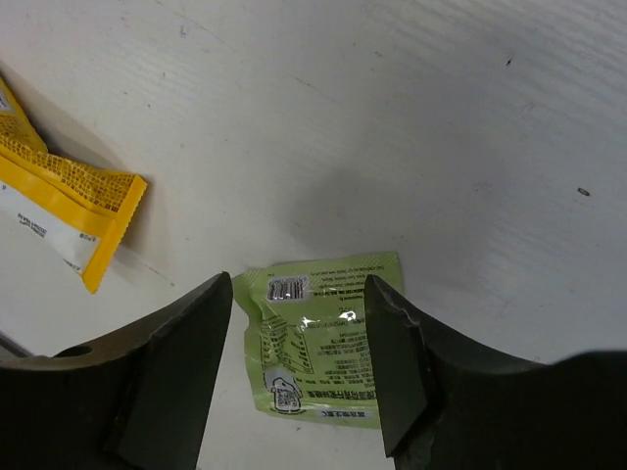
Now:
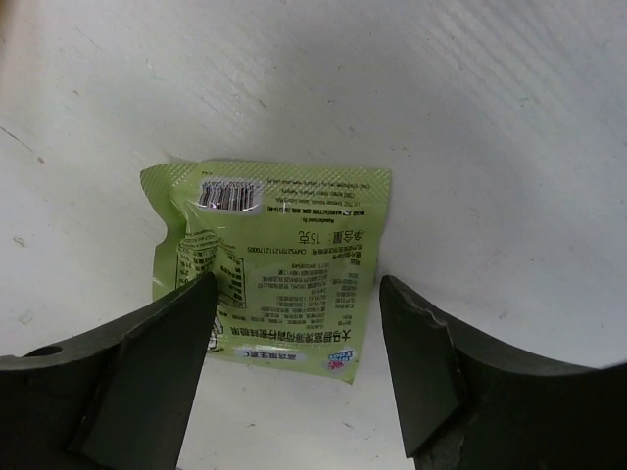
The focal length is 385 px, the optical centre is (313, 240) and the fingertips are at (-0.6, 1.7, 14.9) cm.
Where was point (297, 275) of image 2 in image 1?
[345, 342]
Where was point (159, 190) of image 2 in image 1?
[241, 291]
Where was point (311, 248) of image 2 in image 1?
[350, 319]
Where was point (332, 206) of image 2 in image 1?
[359, 285]
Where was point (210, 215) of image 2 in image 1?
[277, 305]
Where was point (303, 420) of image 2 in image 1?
out of view
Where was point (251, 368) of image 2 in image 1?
[337, 430]
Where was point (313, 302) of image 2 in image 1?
[364, 363]
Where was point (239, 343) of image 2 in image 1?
[316, 404]
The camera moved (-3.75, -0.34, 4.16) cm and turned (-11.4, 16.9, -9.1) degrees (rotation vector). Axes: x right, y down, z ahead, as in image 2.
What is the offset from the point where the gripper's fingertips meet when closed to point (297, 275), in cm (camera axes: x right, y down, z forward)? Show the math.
Match in image 1: (345, 342)
Lens distortion: small
Corrected for the turn = (345, 342) rotated by (11.4, -16.9, 9.1) degrees = (221, 259)
Disparity in x = 221 − 297 = -76 px
Pixels from centre = 221 − 313 = -92 px
Depth = (focal length × move right − pixels from centre × move ahead) ÷ disparity = (385 × (-3.75) − (-92) × 4.16) ÷ (-76) = (-1443.75 − (-382.72)) ÷ (-76) = -1061.03 ÷ (-76) = 14.0 cm
Right of the camera = (x − centre x) × depth ÷ focal length = (297 − 313) × 14.0 ÷ 385 = -0.6 cm
Down from the camera = (y − centre y) × depth ÷ focal length = (275 − 240) × 14.0 ÷ 385 = 1.3 cm
From the fingertips = (right, down, depth) − fingertips = (-0.6, 1.3, 14.0) − (-0.6, 1.7, 14.9) = (0.0, -0.4, -0.9) cm
Between the fingers? maybe
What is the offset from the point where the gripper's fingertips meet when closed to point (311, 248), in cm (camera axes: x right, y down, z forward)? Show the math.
Match in image 1: (350, 319)
Lens distortion: small
Corrected for the turn = (350, 319) rotated by (11.4, -16.9, 9.1) degrees = (229, 238)
Disparity in x = 229 − 311 = -82 px
Pixels from centre = 229 − 313 = -84 px
Depth = (focal length × move right − pixels from centre × move ahead) ÷ disparity = (385 × (-3.75) − (-84) × 4.16) ÷ (-82) = (-1443.75 − (-349.44)) ÷ (-82) = -1094.31 ÷ (-82) = 13.3 cm
Right of the camera = (x − centre x) × depth ÷ focal length = (311 − 313) × 13.3 ÷ 385 = -0.1 cm
Down from the camera = (y − centre y) × depth ÷ focal length = (248 − 240) × 13.3 ÷ 385 = 0.3 cm
From the fingertips = (right, down, depth) − fingertips = (-0.1, 0.3, 13.3) − (-0.6, 1.7, 14.9) = (0.5, -1.4, -1.6) cm
Between the fingers? no
